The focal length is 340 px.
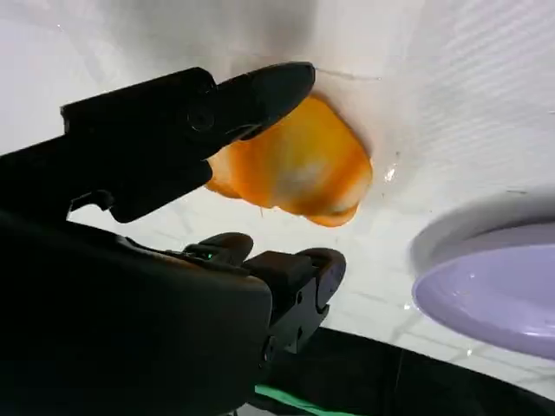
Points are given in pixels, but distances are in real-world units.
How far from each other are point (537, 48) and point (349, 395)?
2.498ft

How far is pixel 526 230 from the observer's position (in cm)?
17.4

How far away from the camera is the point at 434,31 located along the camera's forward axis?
0.123 metres

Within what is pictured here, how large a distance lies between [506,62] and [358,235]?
0.158 m

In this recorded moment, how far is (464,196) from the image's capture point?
18.8cm

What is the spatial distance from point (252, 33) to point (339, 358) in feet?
2.456

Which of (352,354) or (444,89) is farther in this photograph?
(352,354)

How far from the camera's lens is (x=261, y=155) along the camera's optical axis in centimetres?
15.9

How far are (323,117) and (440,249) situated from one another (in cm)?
14.2

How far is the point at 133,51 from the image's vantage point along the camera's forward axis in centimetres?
17.7

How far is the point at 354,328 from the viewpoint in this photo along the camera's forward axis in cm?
47.7

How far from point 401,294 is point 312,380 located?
0.503 meters

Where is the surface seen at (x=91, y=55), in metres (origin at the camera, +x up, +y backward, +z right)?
(0.088, -0.188, -0.104)

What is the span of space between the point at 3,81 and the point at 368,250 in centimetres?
29.8

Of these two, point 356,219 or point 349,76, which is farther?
point 356,219

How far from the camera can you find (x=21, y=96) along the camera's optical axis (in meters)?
0.245

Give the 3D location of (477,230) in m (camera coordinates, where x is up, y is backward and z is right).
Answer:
(-0.012, -0.209, 0.123)

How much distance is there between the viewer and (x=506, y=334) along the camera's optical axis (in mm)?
287

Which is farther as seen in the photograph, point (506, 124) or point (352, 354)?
point (352, 354)

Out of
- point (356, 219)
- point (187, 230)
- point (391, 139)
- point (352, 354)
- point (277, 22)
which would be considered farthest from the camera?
point (352, 354)

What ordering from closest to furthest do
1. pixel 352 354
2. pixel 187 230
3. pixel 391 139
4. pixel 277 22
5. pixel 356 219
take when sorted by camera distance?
pixel 277 22 < pixel 391 139 < pixel 356 219 < pixel 187 230 < pixel 352 354

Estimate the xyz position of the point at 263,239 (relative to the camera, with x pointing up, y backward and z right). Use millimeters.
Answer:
(-27, -324, -14)

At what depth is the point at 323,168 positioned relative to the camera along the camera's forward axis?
16.7 centimetres
